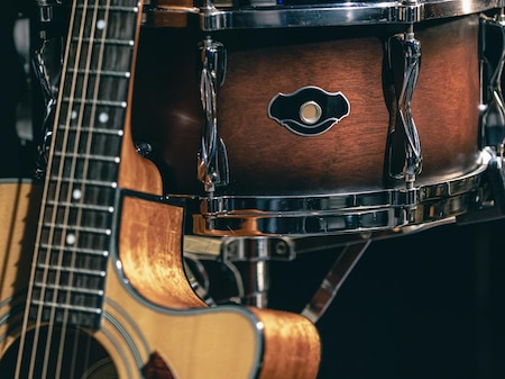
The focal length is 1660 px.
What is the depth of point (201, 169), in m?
1.269
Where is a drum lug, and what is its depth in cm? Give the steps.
Location: (402, 107)
Opposite edges: (407, 189), (409, 26)
Span in pixels = √((409 - 407)² + (189 - 26)²) = 163 px
Real span ≈ 12.4 cm
Depth = focal length × real span / span in pixels = 1660 × 12.4 / 163 = 126.3 cm
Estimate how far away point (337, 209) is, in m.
1.274
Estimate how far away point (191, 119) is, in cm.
127.5
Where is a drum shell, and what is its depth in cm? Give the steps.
Location: (294, 72)
Opposite edges: (132, 113), (479, 99)
Span in pixels = √((479 - 132)² + (113 - 99)²) = 347 px
Real span ≈ 26.6 cm
Depth = focal length × real span / span in pixels = 1660 × 26.6 / 347 = 127.3 cm
